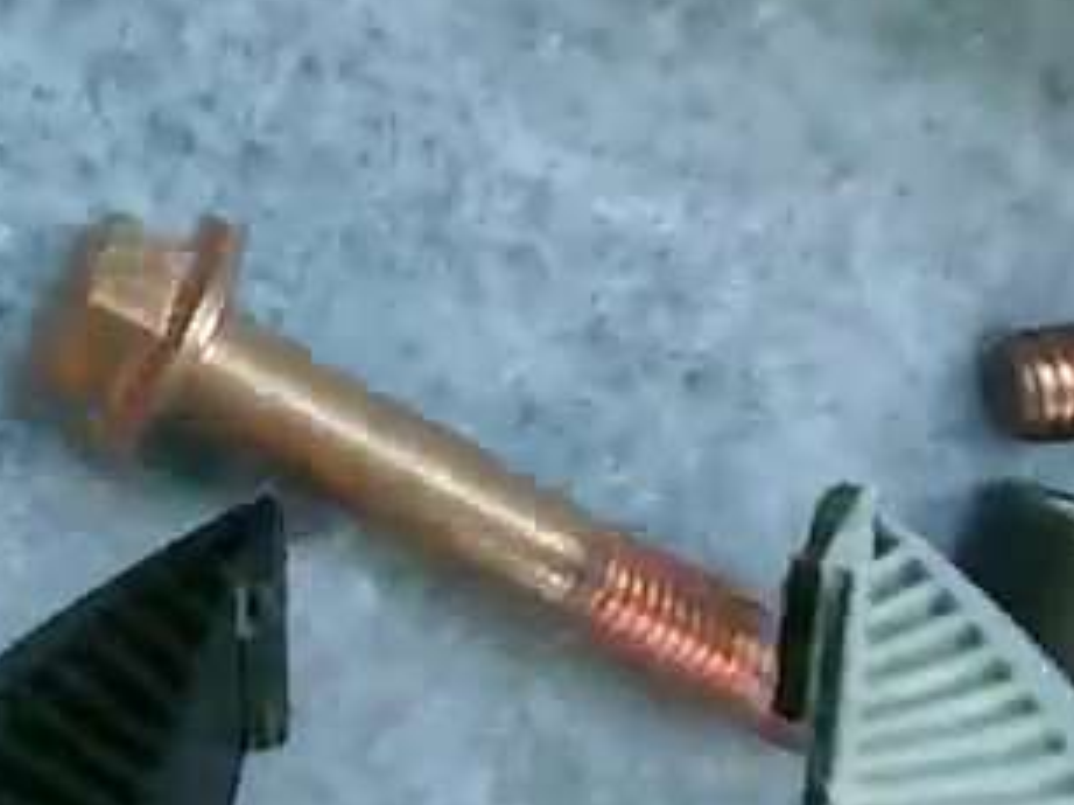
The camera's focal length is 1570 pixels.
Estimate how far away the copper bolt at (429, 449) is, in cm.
13.1
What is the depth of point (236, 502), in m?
0.127
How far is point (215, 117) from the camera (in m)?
0.120
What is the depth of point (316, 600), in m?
0.130
